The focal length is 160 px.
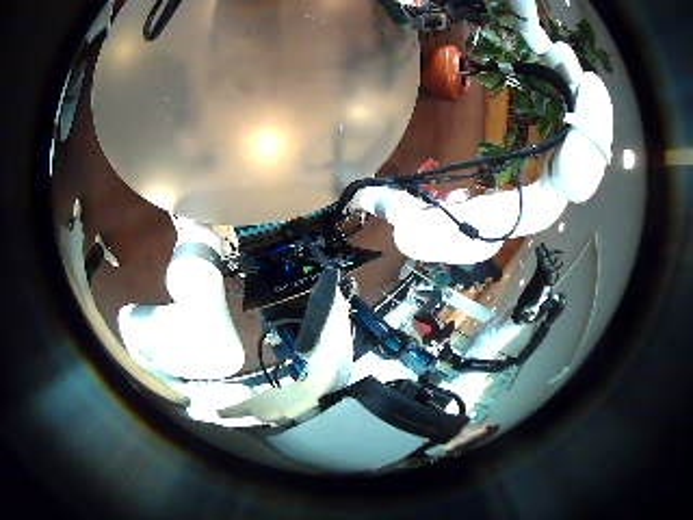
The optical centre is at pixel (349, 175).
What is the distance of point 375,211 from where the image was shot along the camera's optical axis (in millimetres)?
437

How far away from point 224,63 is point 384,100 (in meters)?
0.384

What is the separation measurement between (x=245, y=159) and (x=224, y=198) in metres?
0.083

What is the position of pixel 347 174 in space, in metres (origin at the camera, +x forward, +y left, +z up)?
(0.410, 0.005, 0.004)

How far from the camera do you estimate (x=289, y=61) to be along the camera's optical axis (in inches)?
10.11

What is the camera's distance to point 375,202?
1.428 feet

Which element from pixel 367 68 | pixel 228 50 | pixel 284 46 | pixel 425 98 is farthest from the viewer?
pixel 425 98

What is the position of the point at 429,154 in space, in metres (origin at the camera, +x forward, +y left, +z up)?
(2.174, -1.141, 0.302)

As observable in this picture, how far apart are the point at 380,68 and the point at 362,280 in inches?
94.83

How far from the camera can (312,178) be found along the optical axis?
35.4 cm

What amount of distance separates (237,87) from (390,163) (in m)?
1.609

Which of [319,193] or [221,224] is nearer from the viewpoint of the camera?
[221,224]

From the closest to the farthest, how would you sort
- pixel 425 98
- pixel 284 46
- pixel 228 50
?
pixel 228 50, pixel 284 46, pixel 425 98

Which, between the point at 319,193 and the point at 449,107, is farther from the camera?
the point at 449,107

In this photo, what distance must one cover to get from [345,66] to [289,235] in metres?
0.434

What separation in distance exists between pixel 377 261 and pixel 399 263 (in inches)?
29.52

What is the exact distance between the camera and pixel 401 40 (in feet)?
1.340

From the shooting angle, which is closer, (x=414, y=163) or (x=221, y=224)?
(x=221, y=224)

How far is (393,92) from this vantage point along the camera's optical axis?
1.436ft

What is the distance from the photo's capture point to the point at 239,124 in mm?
238

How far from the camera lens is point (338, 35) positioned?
0.296 meters

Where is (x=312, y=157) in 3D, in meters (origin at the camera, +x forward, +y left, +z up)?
(0.340, 0.077, 0.040)

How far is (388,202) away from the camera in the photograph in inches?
15.85
